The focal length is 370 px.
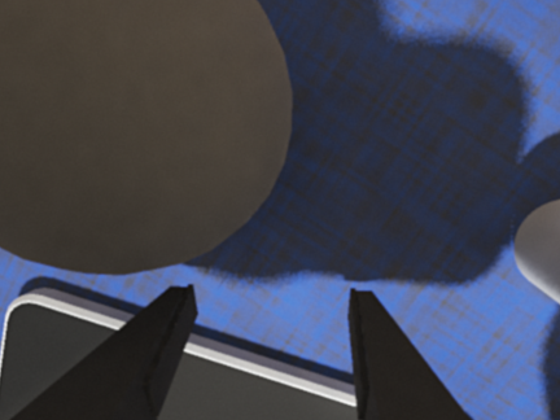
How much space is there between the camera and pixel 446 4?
0.093 meters

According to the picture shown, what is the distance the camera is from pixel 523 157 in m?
0.097

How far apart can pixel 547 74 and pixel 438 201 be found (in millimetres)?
43

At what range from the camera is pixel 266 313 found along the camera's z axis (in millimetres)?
118

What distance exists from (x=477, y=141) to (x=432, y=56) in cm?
2.6

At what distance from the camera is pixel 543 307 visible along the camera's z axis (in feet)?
0.339

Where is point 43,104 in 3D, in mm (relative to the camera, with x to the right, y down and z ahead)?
(-27, -12, 46)

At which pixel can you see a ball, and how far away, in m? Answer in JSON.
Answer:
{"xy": [86, 83], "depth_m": 0.046}

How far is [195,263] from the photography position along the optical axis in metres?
0.119

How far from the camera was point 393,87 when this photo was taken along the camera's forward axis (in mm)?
99

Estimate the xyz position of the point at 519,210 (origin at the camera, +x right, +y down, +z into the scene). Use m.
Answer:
(0.068, 0.000, 0.100)

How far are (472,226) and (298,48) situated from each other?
7.0 centimetres

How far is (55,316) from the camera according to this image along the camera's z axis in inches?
4.75

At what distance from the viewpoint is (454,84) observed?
0.317 feet
